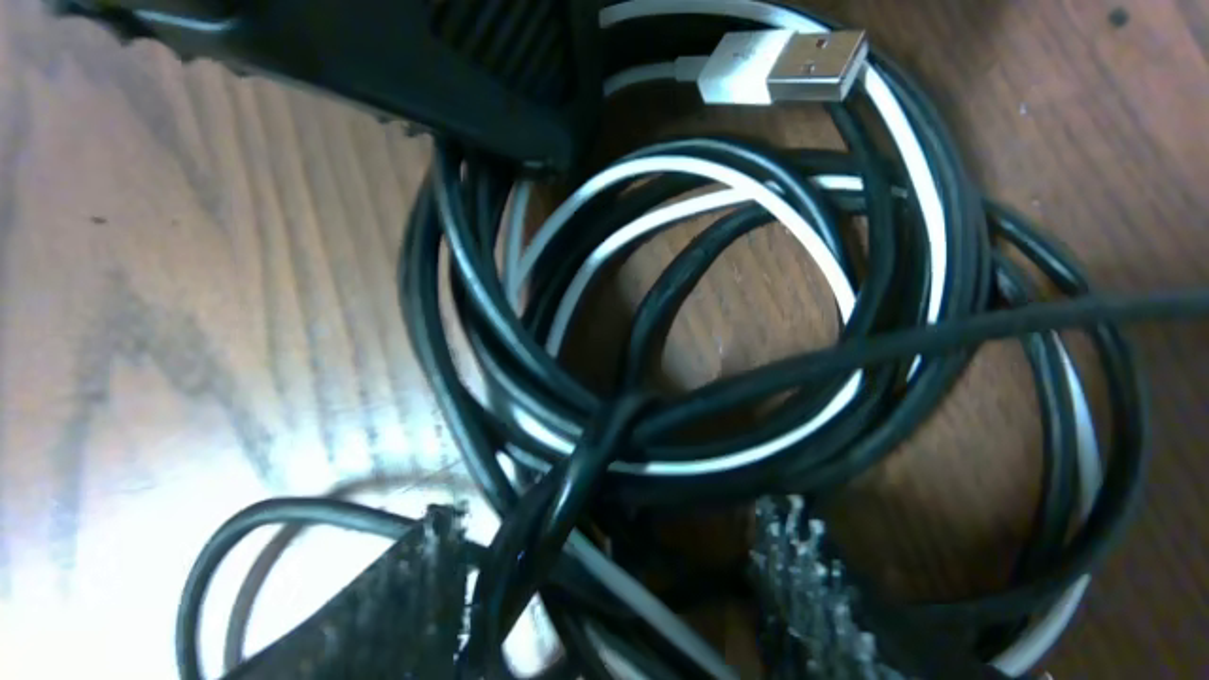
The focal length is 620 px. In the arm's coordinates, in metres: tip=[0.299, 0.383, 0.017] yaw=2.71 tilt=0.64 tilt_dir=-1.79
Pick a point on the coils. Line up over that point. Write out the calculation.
Coils: pixel (699, 323)
Going straight down, the gripper lands at: (603, 556)
Gap right in the image ≈ 0.016 m
Gap up in the image ≈ 0.042 m
Image right, in the arm's axes = (cos(yaw), sin(yaw)) = (cos(2.71), sin(2.71)) = (-0.908, 0.418)
Image up, in the arm's axes = (-sin(yaw), cos(yaw)) = (-0.418, -0.908)
Move = gap right × image right + gap up × image up = 0.016 × (-0.908, 0.418) + 0.042 × (-0.418, -0.908) = (-0.032, -0.031) m
Target = tip + move = (0.299, 0.383) + (-0.032, -0.031) = (0.267, 0.352) m
Length of the move = √((-0.032)² + (-0.031)²) = 0.045 m
Lined up before moving (within 0.02 m)? 0.045 ≥ 0.02, so no
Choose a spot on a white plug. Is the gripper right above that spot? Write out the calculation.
White plug: pixel (784, 68)
Going straight down, the gripper lands at: (603, 556)
Gap right in the image ≈ 0.031 m
Gap up in the image ≈ 0.078 m
Image right, in the arm's axes = (cos(yaw), sin(yaw)) = (cos(2.71), sin(2.71)) = (-0.908, 0.418)
Image up, in the arm's axes = (-sin(yaw), cos(yaw)) = (-0.418, -0.908)
Move = gap right × image right + gap up × image up = 0.031 × (-0.908, 0.418) + 0.078 × (-0.418, -0.908) = (-0.061, -0.058) m
Target = tip + move = (0.299, 0.383) + (-0.061, -0.058) = (0.238, 0.325) m
Length of the move = √((-0.061)² + (-0.058)²) = 0.084 m
Lined up (within 0.02 m)? 0.084 ≥ 0.02, so no
